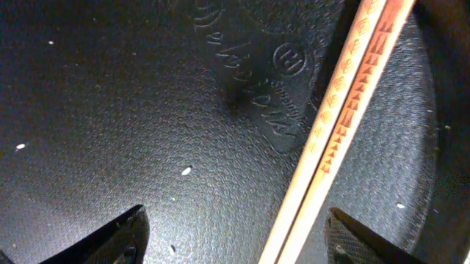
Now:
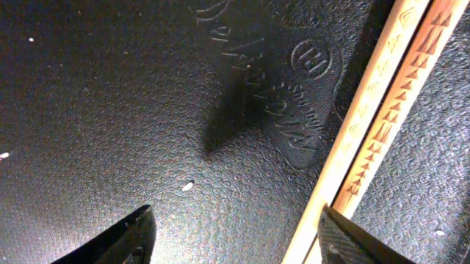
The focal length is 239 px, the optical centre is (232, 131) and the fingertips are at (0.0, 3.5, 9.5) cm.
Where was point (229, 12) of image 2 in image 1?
[222, 20]
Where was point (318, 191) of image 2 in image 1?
[298, 172]
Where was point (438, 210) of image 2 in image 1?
[397, 185]
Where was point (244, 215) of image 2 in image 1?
[235, 196]
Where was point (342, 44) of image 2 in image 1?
[314, 46]
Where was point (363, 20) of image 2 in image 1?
[330, 28]
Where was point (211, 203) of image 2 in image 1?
[206, 186]
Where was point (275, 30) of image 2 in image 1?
[259, 35]
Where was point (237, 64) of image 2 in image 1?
[229, 63]
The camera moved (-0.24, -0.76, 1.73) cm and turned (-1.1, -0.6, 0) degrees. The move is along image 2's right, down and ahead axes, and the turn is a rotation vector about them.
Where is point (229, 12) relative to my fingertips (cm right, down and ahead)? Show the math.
Match in image 1: (222, 20)
Lens distortion: small
Without the rotation = (222, 20) rotated by (1.1, 0.6, 0) degrees = (224, 14)
Shift in x = 224 - 229 = -5 px, too small to triangulate
Depth by eye ≈ 8.8 cm
Right of the camera = (x - centre x) * depth / focal length = (229 - 232) * 8.8 / 239 = -0.1 cm
Down from the camera = (y - centre y) * depth / focal length = (12 - 131) * 8.8 / 239 = -4.4 cm
From the fingertips = (right, down, depth) - fingertips = (-0.1, -4.4, 8.8) - (0.0, 3.5, 9.5) = (-0.1, -7.9, -0.7) cm
Between the fingers? no
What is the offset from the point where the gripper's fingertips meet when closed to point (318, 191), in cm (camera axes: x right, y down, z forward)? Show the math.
Match in image 1: (298, 172)
Lens distortion: small
Without the rotation = (298, 172) rotated by (1.1, 0.6, 0) degrees = (300, 167)
Shift in y = 167 - 191 = -24 px
Pixels from centre = 167 - 131 = 36 px
Depth = (focal length * move down - pixels from centre * move ahead) / shift = (239 * (-0.76) - 36 * 1.73) / (-24) = (-181.64 - 62.28) / (-24) = -243.92 / (-24) = 10.2 cm
Right of the camera = (x - centre x) * depth / focal length = (318 - 232) * 10.2 / 239 = 3.7 cm
Down from the camera = (y - centre y) * depth / focal length = (191 - 131) * 10.2 / 239 = 2.6 cm
From the fingertips = (right, down, depth) - fingertips = (3.7, 2.6, 10.2) - (0.0, 3.5, 9.5) = (3.7, -0.9, 0.7) cm
Between the fingers? maybe
